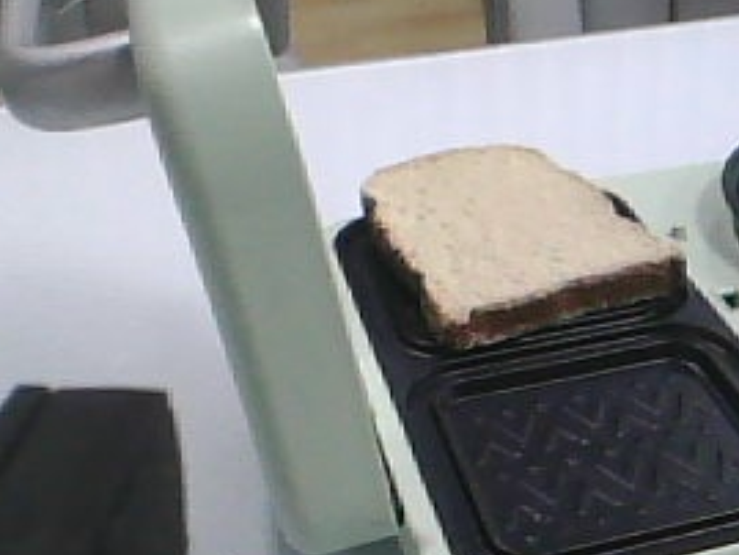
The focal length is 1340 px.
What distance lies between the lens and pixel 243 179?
1.025ft

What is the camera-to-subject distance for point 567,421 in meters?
0.48

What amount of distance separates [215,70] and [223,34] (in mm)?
10

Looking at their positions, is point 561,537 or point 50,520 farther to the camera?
point 561,537

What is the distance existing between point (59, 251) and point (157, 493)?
0.64 m

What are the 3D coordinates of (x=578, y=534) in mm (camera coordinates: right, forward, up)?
(67, 434, -82)

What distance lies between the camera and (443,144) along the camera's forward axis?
0.81 m

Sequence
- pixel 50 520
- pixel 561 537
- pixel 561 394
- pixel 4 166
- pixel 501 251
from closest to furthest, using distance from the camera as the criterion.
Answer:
pixel 50 520
pixel 561 537
pixel 561 394
pixel 501 251
pixel 4 166

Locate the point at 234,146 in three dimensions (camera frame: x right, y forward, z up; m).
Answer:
(-0.030, 0.311, 0.030)

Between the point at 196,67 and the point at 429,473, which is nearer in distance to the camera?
the point at 196,67

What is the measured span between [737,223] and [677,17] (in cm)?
95.0

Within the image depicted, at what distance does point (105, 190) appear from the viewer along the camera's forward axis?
0.79 metres

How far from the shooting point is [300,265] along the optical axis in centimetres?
32.5

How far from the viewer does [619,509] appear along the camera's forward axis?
44.3 cm

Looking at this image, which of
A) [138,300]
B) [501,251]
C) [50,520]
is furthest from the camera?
[138,300]

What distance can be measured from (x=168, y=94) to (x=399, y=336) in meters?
0.23

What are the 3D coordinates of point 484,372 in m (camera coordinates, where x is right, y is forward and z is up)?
(0.043, 0.505, -0.035)

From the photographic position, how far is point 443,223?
573mm

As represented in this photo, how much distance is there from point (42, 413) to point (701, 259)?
0.48 m

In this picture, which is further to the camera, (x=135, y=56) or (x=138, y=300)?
(x=138, y=300)

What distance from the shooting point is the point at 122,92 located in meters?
0.35

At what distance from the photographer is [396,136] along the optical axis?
826 millimetres

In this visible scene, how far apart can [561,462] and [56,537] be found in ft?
1.26
